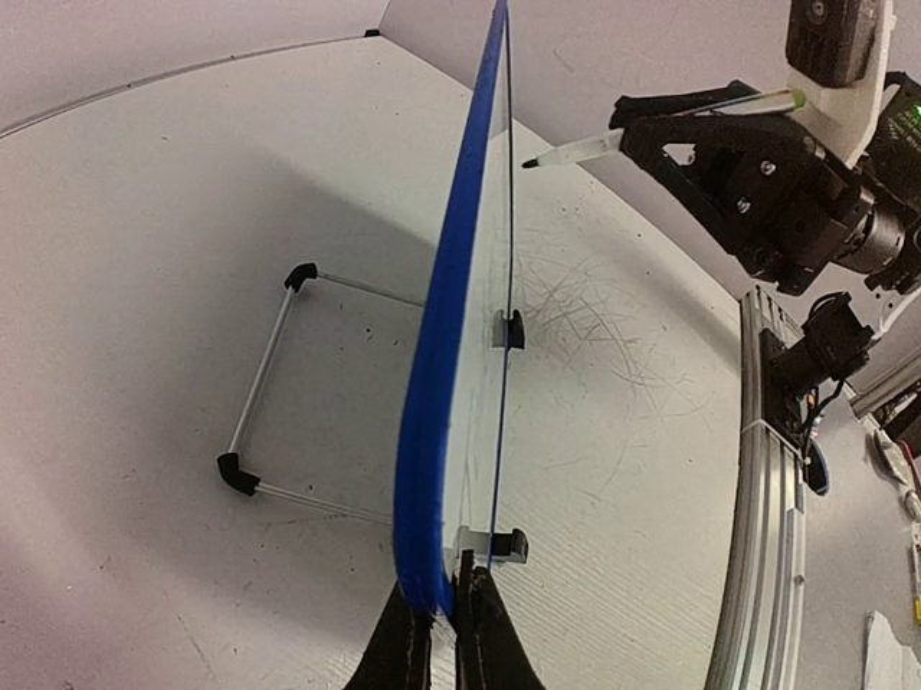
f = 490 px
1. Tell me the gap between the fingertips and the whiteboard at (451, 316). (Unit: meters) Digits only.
0.058
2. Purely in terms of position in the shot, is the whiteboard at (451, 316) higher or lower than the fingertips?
higher
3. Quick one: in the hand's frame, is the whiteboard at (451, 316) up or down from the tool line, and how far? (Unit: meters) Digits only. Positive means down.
-0.058
